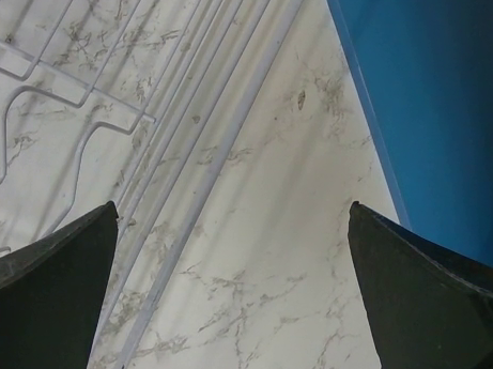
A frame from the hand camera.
Compute the lateral displacement of the dish rack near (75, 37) from the center of the fingertips. Round it. left by 9 cm
